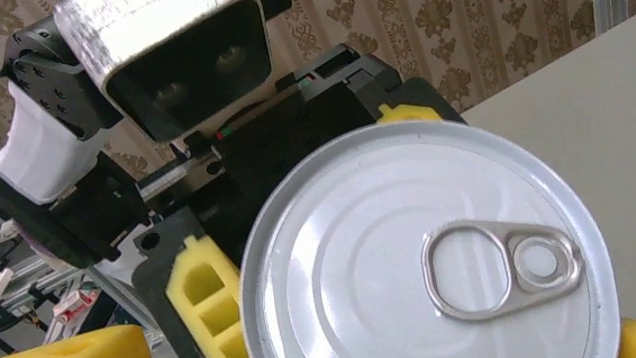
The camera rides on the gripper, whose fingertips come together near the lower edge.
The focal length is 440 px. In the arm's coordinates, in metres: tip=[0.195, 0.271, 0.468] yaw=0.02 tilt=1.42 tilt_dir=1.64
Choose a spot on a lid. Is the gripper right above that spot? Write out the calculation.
Lid: pixel (433, 289)
Where the gripper would land: (368, 343)
Offset right in the image ≈ 0.017 m
Offset up in the image ≈ 0.001 m
Image right, in the arm's axes = (cos(yaw), sin(yaw)) = (cos(0.02), sin(0.02)) = (1.000, 0.020)
Image up, in the arm's axes = (-sin(yaw), cos(yaw)) = (-0.020, 1.000)
Move = offset right · image right + offset up · image up = 0.017 · (1.000, 0.020) + 0.001 · (-0.020, 1.000) = (0.017, 0.001) m
New position = tip + move = (0.195, 0.271) + (0.017, 0.001) = (0.212, 0.272) m
Distance to move = √(0.017² + 0.001²) = 0.017 m
Lined up (within 0.02 m)? 0.017 < 0.02, so yes
